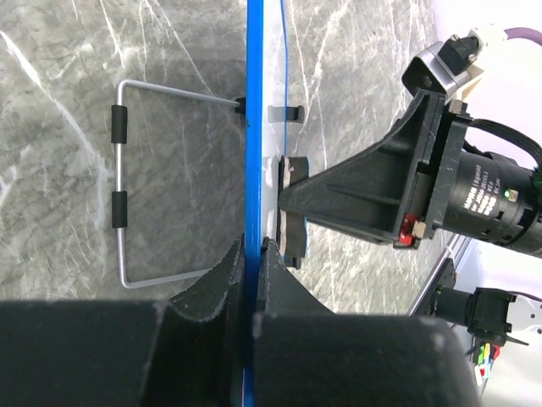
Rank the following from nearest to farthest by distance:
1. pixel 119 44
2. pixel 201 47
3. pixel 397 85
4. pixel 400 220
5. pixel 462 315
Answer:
pixel 400 220 < pixel 119 44 < pixel 201 47 < pixel 397 85 < pixel 462 315

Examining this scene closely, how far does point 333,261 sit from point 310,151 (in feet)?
0.472

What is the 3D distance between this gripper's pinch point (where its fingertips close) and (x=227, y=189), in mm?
165

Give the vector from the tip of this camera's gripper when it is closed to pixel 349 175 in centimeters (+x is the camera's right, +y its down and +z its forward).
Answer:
(5.9, -3.8, 7.3)

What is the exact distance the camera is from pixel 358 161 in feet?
0.728

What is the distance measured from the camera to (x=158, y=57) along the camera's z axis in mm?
256

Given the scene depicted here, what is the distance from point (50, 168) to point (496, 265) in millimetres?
981

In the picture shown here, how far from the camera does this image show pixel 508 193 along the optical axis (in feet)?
0.680

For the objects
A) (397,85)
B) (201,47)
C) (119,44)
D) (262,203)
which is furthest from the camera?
(397,85)

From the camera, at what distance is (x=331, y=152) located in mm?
408

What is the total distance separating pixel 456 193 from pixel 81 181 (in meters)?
0.249

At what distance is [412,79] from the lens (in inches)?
10.56

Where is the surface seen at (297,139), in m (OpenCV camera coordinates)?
(0.031, -0.073, 0.367)

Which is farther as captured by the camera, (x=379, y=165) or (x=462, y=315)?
(x=462, y=315)

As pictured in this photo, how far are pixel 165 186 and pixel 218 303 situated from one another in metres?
0.206

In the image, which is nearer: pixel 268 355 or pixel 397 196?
pixel 268 355

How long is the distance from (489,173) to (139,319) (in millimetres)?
238

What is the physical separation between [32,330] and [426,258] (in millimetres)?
677

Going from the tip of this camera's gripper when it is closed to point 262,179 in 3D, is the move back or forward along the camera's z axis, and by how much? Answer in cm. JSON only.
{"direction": "back", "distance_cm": 2.1}

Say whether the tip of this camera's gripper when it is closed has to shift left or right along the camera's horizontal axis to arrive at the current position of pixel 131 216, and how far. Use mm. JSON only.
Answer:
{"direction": "left", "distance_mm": 98}

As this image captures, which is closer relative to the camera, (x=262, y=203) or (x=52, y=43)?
(x=262, y=203)

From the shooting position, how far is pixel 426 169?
8.49 inches

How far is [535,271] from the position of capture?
789mm

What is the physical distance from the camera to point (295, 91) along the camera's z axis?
1.181ft

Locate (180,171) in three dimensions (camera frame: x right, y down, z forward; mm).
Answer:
(-74, -28, 275)

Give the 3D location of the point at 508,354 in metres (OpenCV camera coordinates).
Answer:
(0.687, 0.428, 0.942)

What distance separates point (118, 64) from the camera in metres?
0.236
